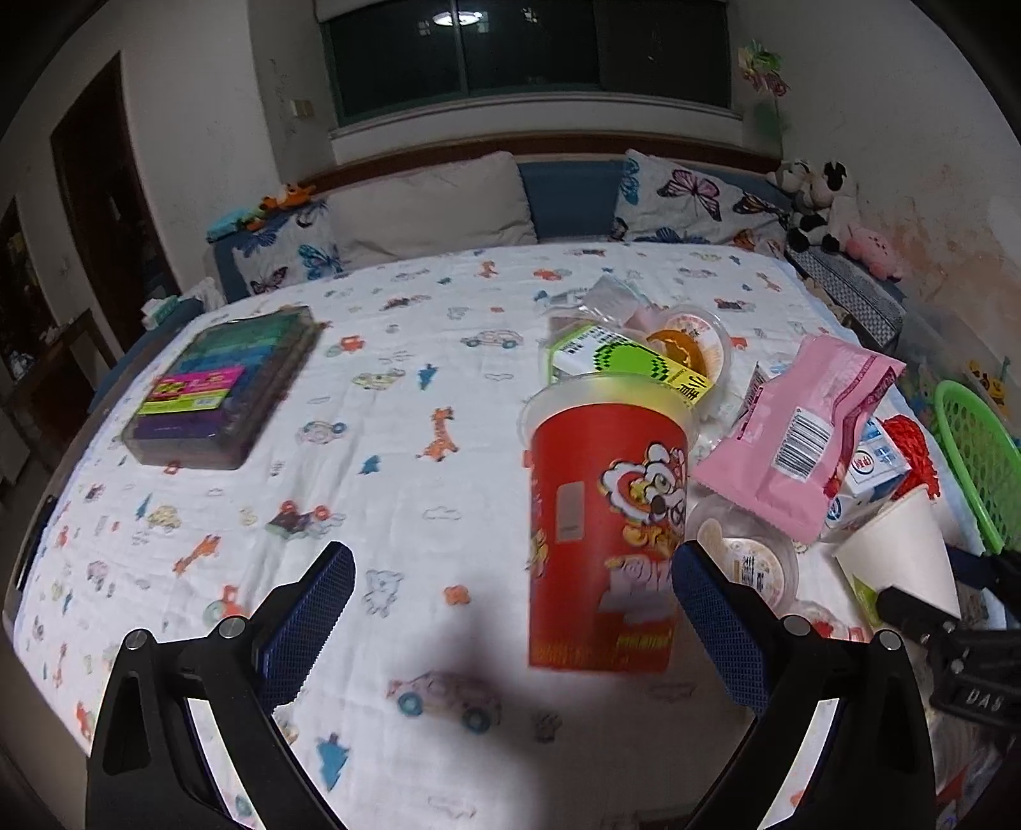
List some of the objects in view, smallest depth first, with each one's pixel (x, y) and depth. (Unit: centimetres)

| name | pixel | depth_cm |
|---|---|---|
| pink snack bag | [784, 461] | 14.5 |
| red popcorn bucket | [609, 452] | 14.8 |
| clear plastic container | [762, 558] | 15.5 |
| clear plastic container | [713, 340] | 24.0 |
| clear plastic container | [208, 410] | 26.6 |
| butterfly print pillow | [663, 200] | 94.5 |
| beige cushion | [482, 202] | 97.3 |
| butterfly print pillow | [301, 246] | 104.2 |

